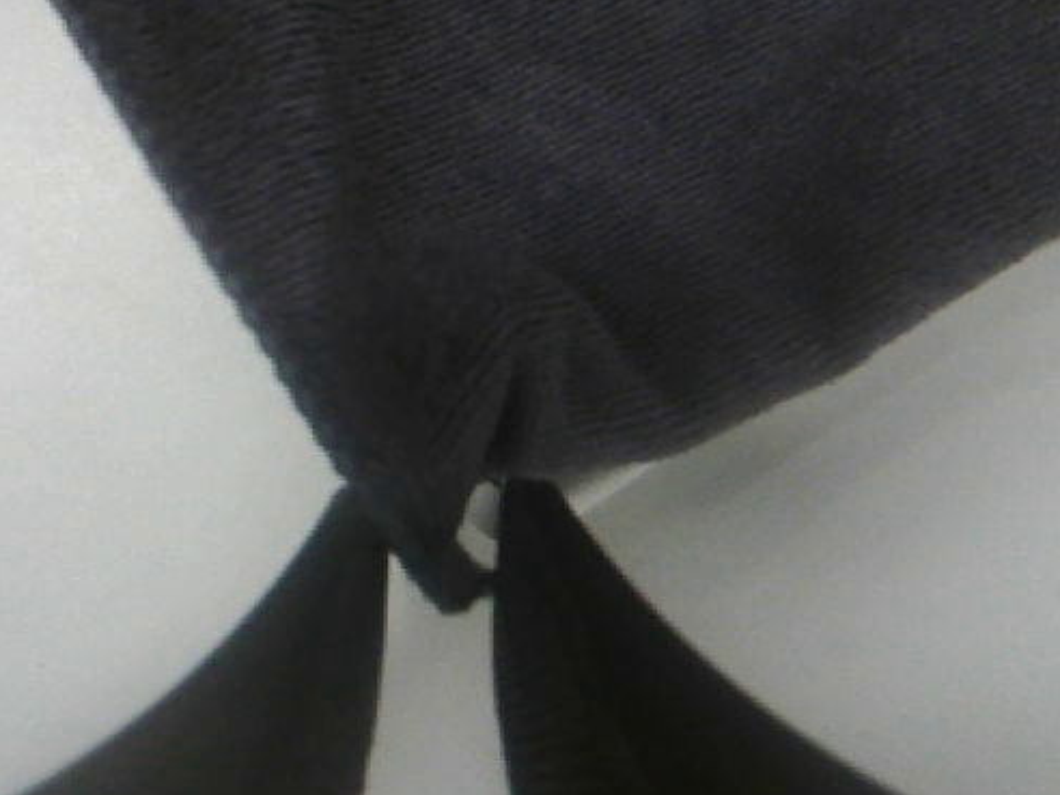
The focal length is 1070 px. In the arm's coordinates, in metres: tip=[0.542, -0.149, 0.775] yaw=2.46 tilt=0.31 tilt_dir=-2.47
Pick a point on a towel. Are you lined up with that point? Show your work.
Towel: pixel (617, 126)
Spot straight below the gripper: (443, 563)
Offset right in the image ≈ 0.022 m
Offset up in the image ≈ 0.049 m
Image right, in the arm's axes = (cos(yaw), sin(yaw)) = (cos(2.46), sin(2.46)) = (-0.777, 0.630)
Image up, in the arm's axes = (-sin(yaw), cos(yaw)) = (-0.630, -0.777)
Move = offset right × image right + offset up × image up = 0.022 × (-0.777, 0.630) + 0.049 × (-0.630, -0.777) = (-0.048, -0.024) m
Goal = tip + move = (0.542, -0.149) + (-0.048, -0.024) = (0.494, -0.173) m
Length of the move = √((-0.048)² + (-0.024)²) = 0.054 m
Lined up (within 0.02 m)? 0.054 ≥ 0.02, so no
